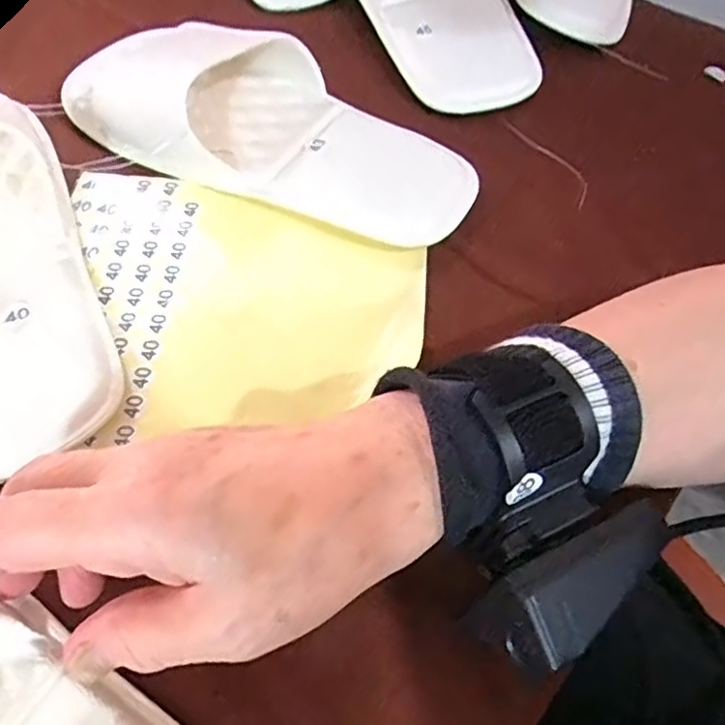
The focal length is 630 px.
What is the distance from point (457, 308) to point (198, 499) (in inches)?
6.53

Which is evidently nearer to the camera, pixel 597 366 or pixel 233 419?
pixel 597 366

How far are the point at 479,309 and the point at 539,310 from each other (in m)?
0.027

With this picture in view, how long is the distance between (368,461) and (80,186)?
243mm

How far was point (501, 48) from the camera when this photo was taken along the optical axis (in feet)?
1.262

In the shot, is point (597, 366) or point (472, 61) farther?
point (472, 61)

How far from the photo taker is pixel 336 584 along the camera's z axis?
6.74 inches

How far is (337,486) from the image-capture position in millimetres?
170

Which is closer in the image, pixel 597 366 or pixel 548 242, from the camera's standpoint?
pixel 597 366

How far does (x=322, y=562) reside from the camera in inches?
6.59

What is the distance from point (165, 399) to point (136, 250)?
3.38 inches

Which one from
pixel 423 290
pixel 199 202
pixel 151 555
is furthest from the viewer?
pixel 199 202

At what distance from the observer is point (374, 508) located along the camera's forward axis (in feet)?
0.568

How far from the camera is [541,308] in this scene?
0.289 metres

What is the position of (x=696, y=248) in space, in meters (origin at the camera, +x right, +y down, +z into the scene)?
(0.324, -0.110, 0.609)

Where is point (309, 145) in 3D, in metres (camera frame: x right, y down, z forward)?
(-0.028, -0.115, 0.332)

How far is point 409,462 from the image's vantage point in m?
0.182

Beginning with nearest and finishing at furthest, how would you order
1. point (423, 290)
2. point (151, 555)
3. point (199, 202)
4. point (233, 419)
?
point (151, 555), point (233, 419), point (423, 290), point (199, 202)

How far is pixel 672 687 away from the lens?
16.80 inches

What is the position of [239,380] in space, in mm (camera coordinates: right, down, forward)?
(-53, 8, 270)

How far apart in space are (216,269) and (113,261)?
1.99 inches

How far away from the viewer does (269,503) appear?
0.165 m

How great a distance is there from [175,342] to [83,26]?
10.30 inches
